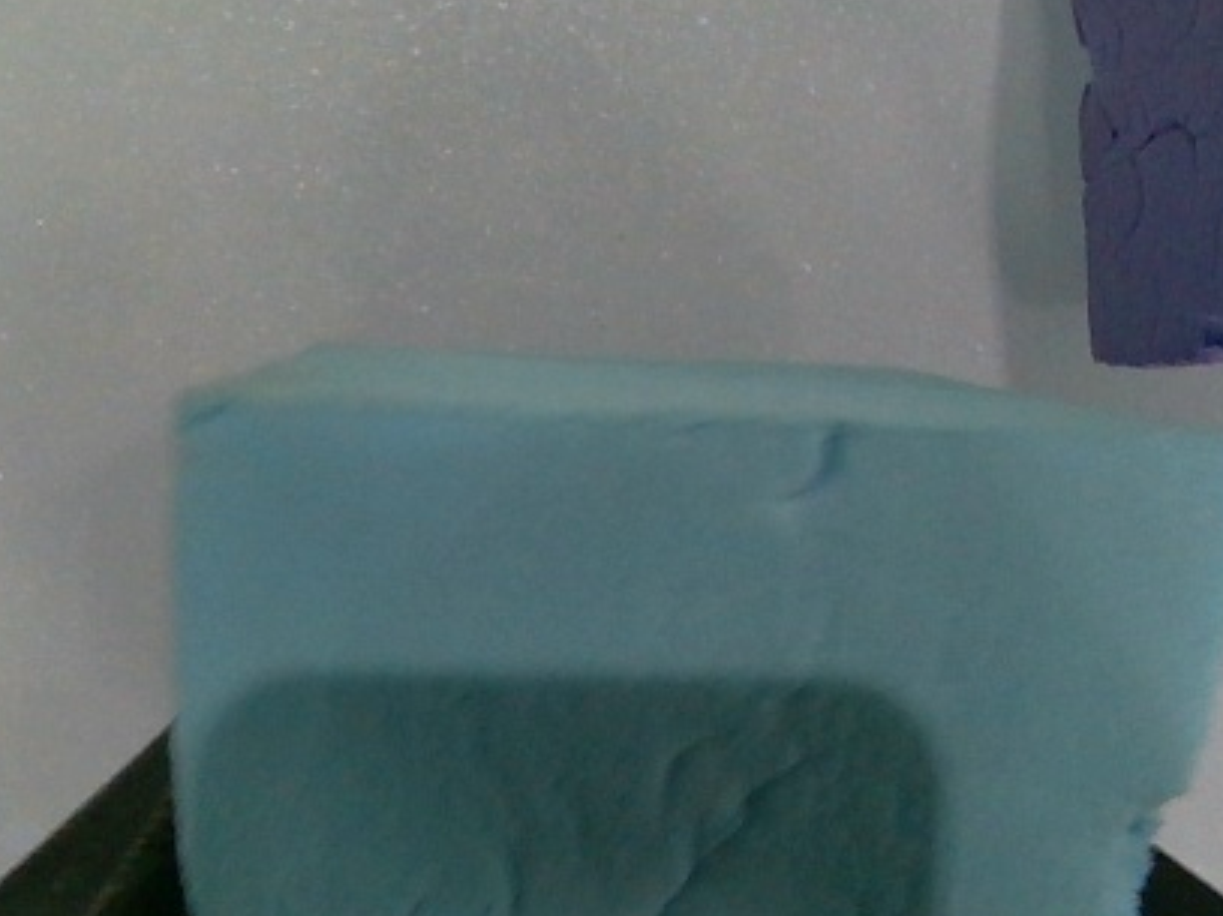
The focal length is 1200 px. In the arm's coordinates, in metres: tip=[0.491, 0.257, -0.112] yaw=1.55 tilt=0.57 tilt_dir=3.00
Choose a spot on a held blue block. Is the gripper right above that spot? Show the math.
Held blue block: at (713, 803)
Spot straight below the gripper: (581, 754)
Offset right in the picture ~ 0.002 m
Offset up in the picture ~ 0.003 m
Picture right, in the arm's axes = (cos(yaw), sin(yaw)) = (cos(1.55), sin(1.55)) = (0.021, 1.000)
Picture up, in the arm's axes = (-sin(yaw), cos(yaw)) = (-1.000, 0.021)
Move = offset right * picture right + offset up * picture up = 0.002 * (0.021, 1.000) + 0.003 * (-1.000, 0.021) = (-0.003, 0.002) m
Target = tip + move = (0.491, 0.257) + (-0.003, 0.002) = (0.488, 0.259) m
Length of the move = sqrt((-0.003)**2 + 0.002**2) = 0.004 m
Lined up (within 0.02 m)? 0.004 < 0.02, so yes
